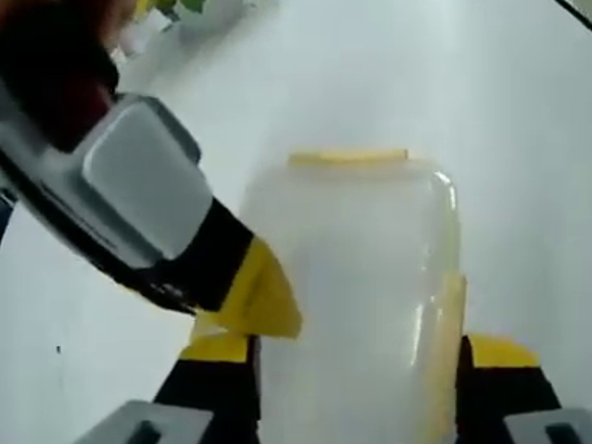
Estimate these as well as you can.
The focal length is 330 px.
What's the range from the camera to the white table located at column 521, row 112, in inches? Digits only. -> 8
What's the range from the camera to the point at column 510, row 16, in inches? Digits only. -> 10
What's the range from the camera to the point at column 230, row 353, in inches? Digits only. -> 4
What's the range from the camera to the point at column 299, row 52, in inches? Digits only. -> 14
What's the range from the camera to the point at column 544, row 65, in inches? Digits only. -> 8
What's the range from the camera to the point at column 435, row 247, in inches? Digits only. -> 7
